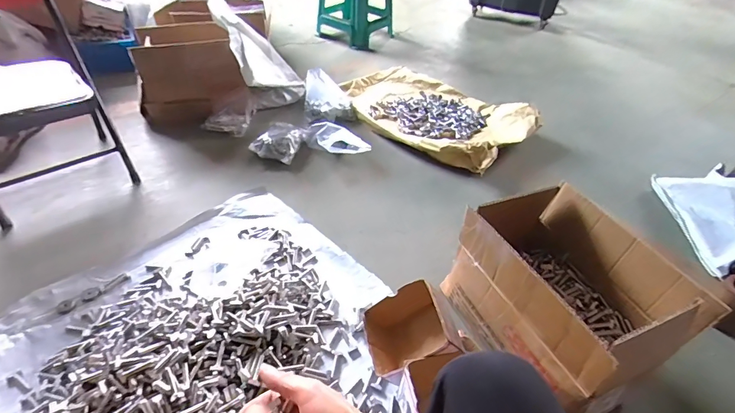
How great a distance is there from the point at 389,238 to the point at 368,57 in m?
1.253

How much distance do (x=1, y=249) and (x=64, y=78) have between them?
456 millimetres

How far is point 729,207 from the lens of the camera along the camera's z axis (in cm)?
102.6

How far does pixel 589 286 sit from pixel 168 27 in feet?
5.011

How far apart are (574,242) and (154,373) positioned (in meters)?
0.814

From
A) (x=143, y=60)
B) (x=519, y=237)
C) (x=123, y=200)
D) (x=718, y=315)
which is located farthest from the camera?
(x=143, y=60)

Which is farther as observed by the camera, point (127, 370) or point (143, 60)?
point (143, 60)

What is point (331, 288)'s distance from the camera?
0.868 metres

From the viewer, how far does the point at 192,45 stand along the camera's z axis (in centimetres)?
124.8

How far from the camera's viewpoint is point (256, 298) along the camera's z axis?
777 mm

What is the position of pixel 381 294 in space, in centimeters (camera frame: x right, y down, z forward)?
(3.2, 19.5, 84.6)

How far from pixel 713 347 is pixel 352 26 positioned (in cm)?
185.2

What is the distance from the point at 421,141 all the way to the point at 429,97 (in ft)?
1.297

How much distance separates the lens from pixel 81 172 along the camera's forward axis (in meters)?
1.116

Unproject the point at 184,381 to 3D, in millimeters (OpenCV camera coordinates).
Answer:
(-306, 292, 640)

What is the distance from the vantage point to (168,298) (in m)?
0.803

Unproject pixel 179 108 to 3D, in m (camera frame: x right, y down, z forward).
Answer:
(-0.656, -0.343, 1.336)

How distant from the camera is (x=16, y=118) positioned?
889 millimetres

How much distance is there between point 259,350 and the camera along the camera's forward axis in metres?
0.710

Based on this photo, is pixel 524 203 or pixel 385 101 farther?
pixel 385 101

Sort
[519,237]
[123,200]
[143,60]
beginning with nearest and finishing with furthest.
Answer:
1. [519,237]
2. [123,200]
3. [143,60]

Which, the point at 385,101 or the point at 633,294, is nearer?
the point at 633,294

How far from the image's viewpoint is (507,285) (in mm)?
656
